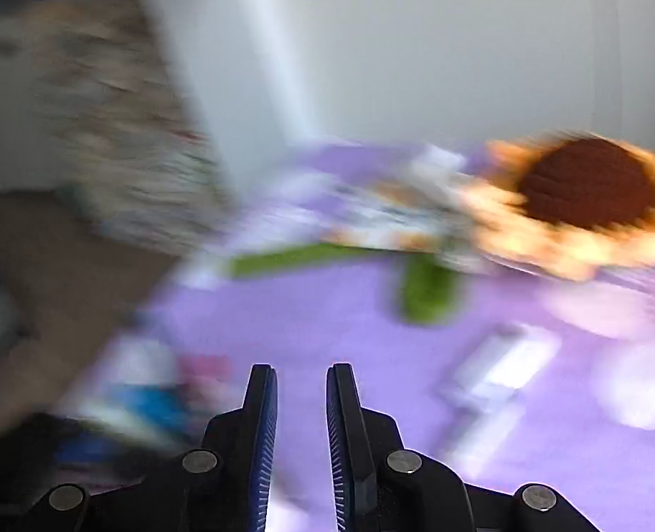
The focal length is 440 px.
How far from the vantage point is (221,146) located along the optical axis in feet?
2.946

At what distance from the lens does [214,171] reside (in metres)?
1.095

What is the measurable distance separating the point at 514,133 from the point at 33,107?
92.33 inches

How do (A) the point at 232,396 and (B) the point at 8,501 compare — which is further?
(A) the point at 232,396

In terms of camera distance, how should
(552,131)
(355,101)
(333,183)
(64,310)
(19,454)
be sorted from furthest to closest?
(64,310)
(355,101)
(552,131)
(333,183)
(19,454)

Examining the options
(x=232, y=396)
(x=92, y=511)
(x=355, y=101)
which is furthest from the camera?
(x=355, y=101)

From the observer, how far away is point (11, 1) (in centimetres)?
31.2

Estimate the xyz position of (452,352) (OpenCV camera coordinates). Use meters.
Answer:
(0.087, 0.060, 0.295)

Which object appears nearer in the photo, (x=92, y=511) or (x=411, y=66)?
(x=92, y=511)

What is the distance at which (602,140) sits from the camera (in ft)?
0.949

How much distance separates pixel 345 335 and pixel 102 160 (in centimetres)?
132.1

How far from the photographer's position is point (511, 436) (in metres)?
0.236

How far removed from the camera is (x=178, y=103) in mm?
984

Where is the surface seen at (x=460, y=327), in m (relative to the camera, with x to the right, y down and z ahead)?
(0.096, 0.044, 0.309)

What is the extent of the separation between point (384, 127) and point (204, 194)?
0.611 m

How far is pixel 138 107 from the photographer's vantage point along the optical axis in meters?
1.063

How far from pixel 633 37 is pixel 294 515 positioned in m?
0.687

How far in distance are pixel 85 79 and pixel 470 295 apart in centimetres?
125.5

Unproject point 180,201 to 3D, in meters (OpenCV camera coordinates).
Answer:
(-0.436, -0.191, 1.257)

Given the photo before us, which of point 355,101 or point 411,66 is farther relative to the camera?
point 355,101

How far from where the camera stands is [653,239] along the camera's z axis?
23.5 cm

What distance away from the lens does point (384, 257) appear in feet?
1.272

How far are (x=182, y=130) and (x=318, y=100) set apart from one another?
0.437 m
